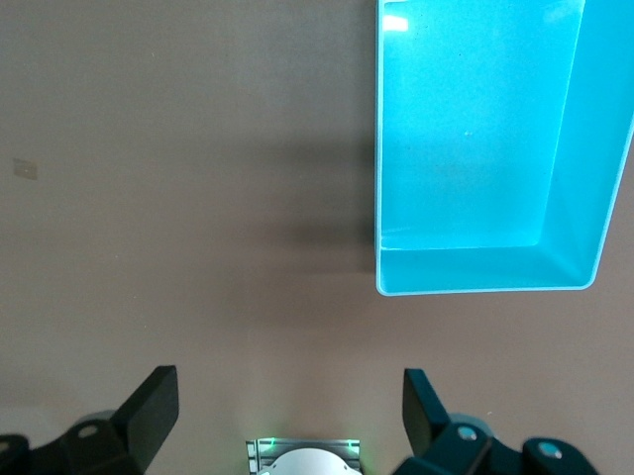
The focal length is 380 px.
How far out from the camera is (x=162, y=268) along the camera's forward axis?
532mm

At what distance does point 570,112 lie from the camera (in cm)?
43.7

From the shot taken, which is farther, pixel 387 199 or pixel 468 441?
pixel 387 199

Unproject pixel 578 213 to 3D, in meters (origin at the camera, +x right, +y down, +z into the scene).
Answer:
(0.294, -0.029, 0.431)

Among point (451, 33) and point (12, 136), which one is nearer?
point (451, 33)

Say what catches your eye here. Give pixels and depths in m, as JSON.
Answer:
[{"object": "blue box", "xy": [589, 198], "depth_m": 0.411}]

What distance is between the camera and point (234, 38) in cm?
42.4

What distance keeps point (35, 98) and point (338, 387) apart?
56.7 centimetres

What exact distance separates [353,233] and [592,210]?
0.885 ft

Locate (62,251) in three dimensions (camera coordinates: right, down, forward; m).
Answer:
(-0.355, 0.018, 0.526)

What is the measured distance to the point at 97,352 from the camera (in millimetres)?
589

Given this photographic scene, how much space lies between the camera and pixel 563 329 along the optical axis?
1.832 ft

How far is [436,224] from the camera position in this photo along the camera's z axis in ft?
1.647

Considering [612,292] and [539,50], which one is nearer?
[539,50]

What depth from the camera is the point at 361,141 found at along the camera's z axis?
18.22 inches

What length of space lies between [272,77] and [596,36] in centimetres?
34.4

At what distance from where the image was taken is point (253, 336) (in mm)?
572

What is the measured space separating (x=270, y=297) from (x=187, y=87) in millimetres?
292
